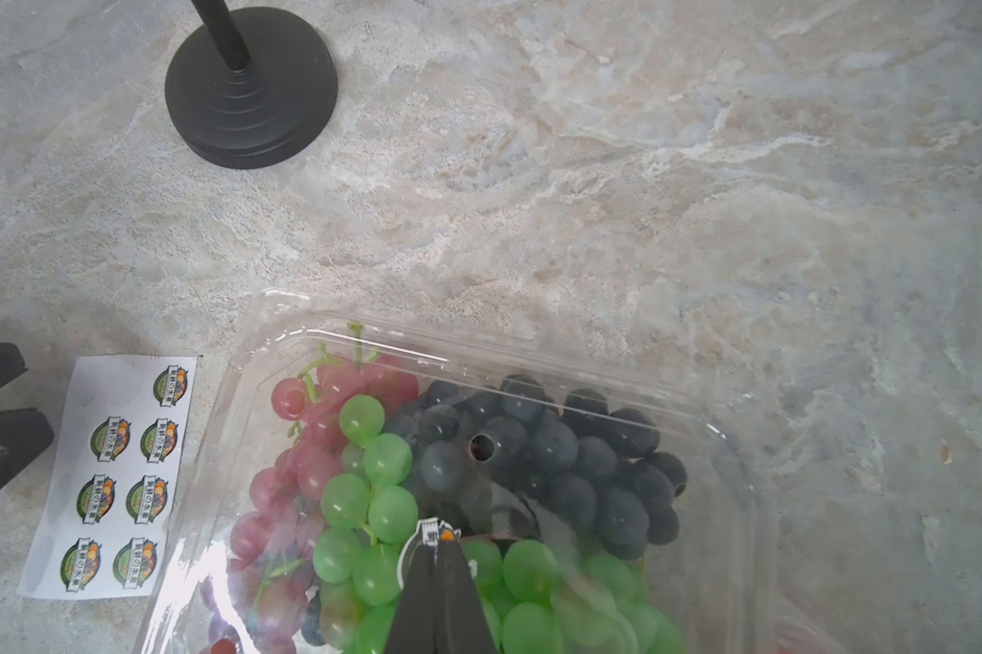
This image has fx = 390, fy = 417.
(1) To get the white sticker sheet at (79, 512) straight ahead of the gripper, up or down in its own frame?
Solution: down
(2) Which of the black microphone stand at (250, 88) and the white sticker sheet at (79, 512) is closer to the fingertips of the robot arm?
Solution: white sticker sheet
